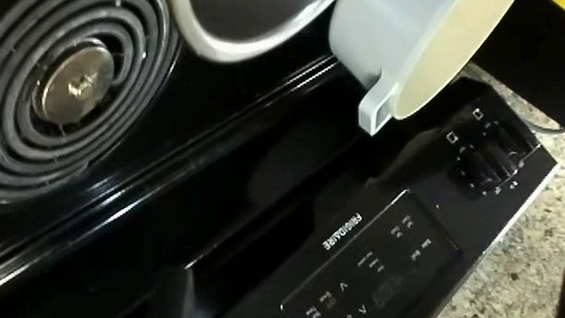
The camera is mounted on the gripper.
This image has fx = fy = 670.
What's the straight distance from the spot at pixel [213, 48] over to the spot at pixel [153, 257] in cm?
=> 34.3cm
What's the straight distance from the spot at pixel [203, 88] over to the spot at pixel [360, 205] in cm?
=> 20.2cm
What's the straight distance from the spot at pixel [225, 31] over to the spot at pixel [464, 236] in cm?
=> 52.0cm
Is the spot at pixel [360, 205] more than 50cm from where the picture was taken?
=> yes
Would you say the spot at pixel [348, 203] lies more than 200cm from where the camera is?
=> no
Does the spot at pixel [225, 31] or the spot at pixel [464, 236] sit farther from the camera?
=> That's the spot at pixel [464, 236].
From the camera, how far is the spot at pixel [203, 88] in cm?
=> Approximately 61.1cm.
